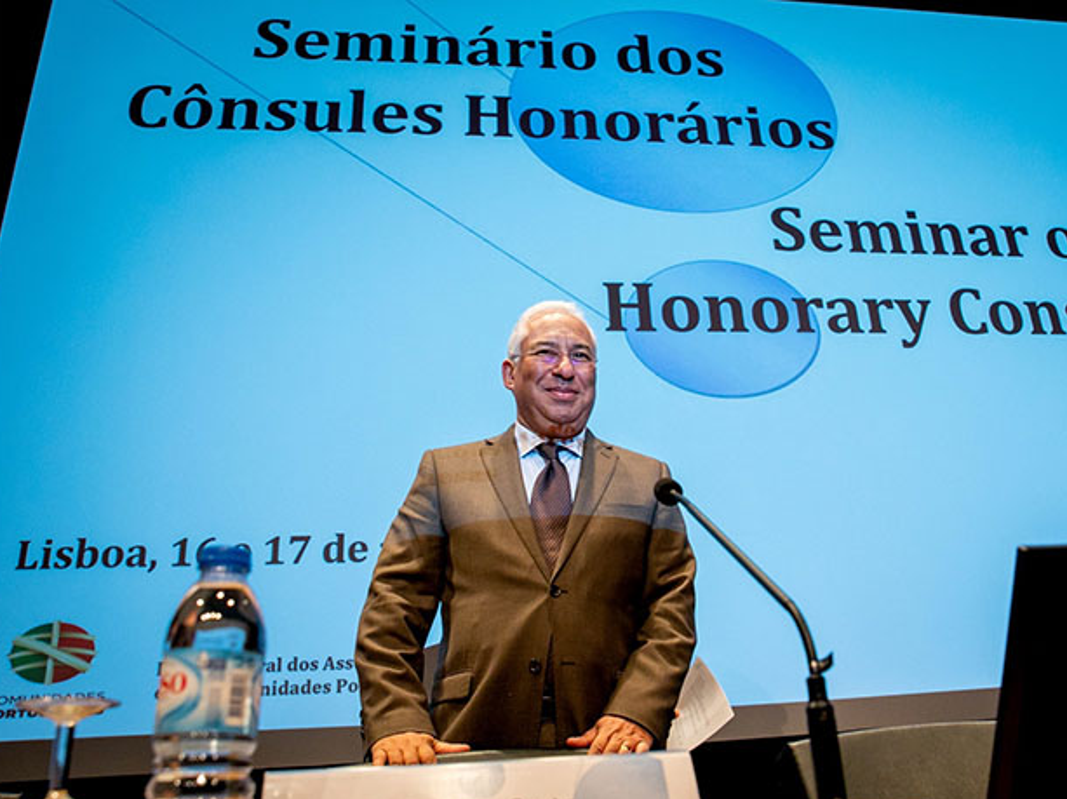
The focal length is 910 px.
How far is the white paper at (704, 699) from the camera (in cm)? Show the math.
Edge pixels: (702, 659), (671, 751)
True size ≈ 16.4 cm
Size in pixels = sqrt((702 - 671)^2 + (751 - 659)^2) = 97 px
Depth = focal length * true size / size in pixels = 910 * 16.4 / 97 = 153.9 cm
